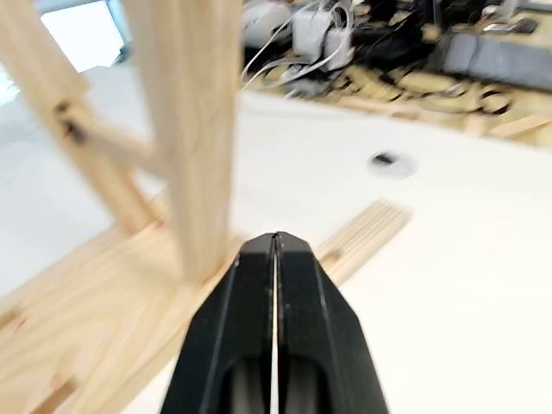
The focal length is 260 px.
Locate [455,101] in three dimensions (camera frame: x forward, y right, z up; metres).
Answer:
(0.456, 0.314, 0.210)

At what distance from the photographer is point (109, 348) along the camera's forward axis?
213mm

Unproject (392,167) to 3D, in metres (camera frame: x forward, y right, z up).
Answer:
(0.340, 0.151, 0.070)

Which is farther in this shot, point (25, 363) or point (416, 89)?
point (416, 89)

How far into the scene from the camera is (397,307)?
0.719 feet

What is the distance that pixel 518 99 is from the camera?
45.1 centimetres

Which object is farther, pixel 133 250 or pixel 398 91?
pixel 398 91

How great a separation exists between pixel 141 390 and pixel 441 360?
0.223 m

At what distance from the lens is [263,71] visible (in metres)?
0.589

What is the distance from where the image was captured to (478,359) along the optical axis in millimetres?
195

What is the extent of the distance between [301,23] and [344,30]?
0.100m

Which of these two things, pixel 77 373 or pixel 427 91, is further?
pixel 427 91

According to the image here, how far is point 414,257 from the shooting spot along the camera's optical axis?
9.86 inches

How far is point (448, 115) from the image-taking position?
427mm

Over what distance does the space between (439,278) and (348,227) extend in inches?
3.67

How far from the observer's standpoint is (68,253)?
0.279m

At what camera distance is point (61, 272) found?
26.2 centimetres

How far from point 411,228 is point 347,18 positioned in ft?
1.590

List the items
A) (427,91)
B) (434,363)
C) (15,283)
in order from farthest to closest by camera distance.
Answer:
1. (427,91)
2. (15,283)
3. (434,363)

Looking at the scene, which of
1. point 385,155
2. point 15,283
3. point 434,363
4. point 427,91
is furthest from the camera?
point 427,91

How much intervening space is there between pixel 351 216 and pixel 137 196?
22.7cm

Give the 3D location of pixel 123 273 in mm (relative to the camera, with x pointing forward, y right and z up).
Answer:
(255, -148, -51)

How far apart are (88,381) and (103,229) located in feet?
0.511
